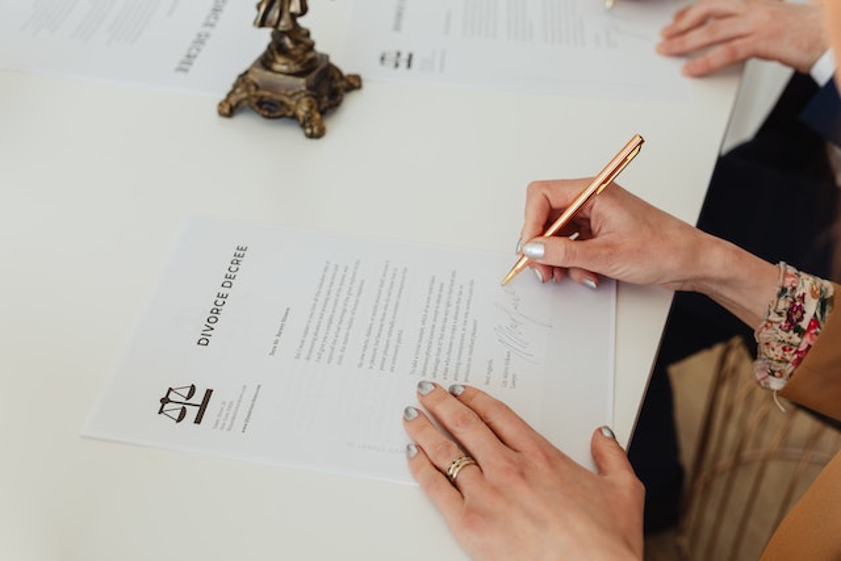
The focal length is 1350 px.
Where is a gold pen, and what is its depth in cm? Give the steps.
Location: (586, 196)
Opposite edges: (502, 283), (641, 137)
Size in pixels = sqrt((641 - 502)^2 + (283 - 137)^2) = 202 px
Physical size ≈ 11.8 cm
Distance = focal length * physical size / size in pixels = 1350 * 11.8 / 202 = 78.9 cm
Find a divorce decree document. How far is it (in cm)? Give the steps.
Location: (347, 348)
Opposite edges: (118, 360), (611, 340)
Size in pixels = sqrt((611 - 118)^2 + (360 - 340)^2) = 493 px
Physical size ≈ 28.4 cm
Distance = focal length * physical size / size in pixels = 1350 * 28.4 / 493 = 77.8 cm
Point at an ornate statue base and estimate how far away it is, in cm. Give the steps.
Location: (292, 92)
Opposite edges: (220, 103), (360, 87)
Size in pixels = sqrt((360 - 220)^2 + (103 - 87)^2) = 141 px
Physical size ≈ 9.8 cm
Distance = focal length * physical size / size in pixels = 1350 * 9.8 / 141 = 93.8 cm
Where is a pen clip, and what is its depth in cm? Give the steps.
Location: (619, 168)
Opposite edges: (595, 193), (641, 145)
Size in pixels = sqrt((641 - 595)^2 + (193 - 145)^2) = 66 px
Physical size ≈ 3.9 cm
Distance = focal length * physical size / size in pixels = 1350 * 3.9 / 66 = 79.8 cm
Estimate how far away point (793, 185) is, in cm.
109.2
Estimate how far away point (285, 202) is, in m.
0.87
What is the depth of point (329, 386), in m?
0.75
